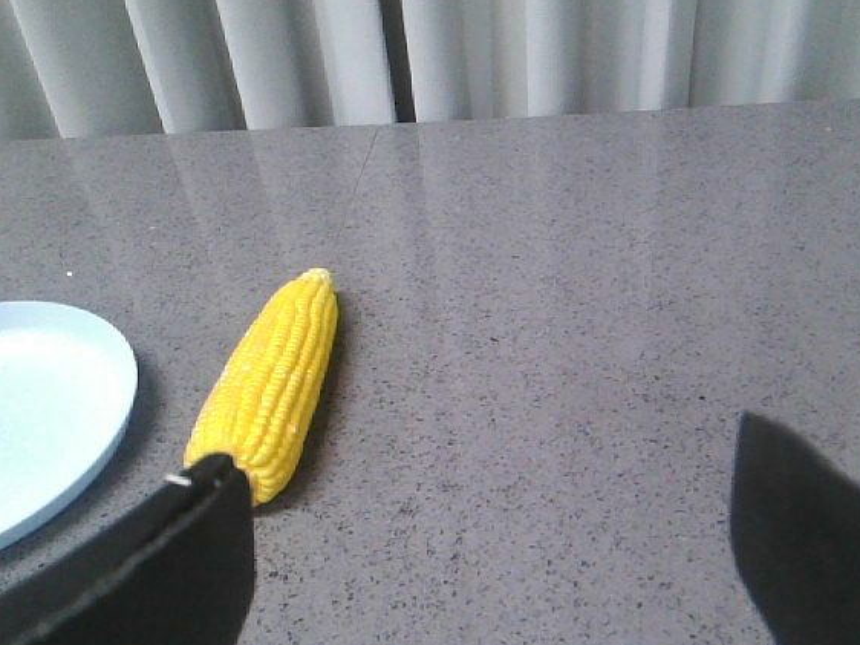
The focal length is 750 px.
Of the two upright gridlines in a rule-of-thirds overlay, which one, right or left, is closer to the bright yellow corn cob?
left
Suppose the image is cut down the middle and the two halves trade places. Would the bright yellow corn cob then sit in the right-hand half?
yes
